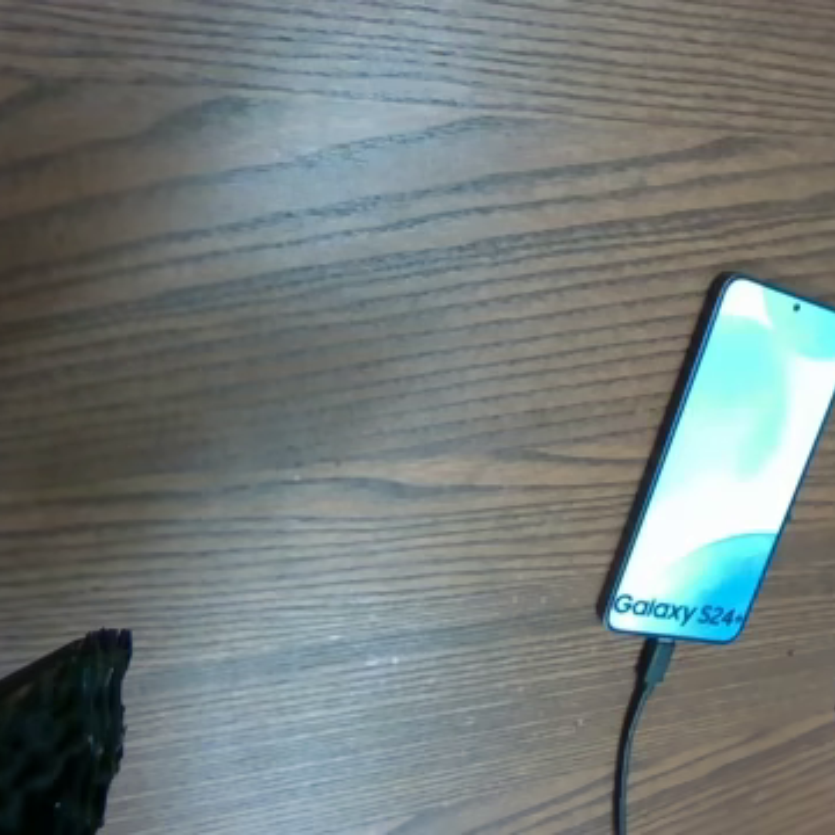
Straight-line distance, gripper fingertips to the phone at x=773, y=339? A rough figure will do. About 25 centimetres
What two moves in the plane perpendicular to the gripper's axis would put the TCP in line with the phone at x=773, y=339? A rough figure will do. Right 11 centimetres, down 3 centimetres
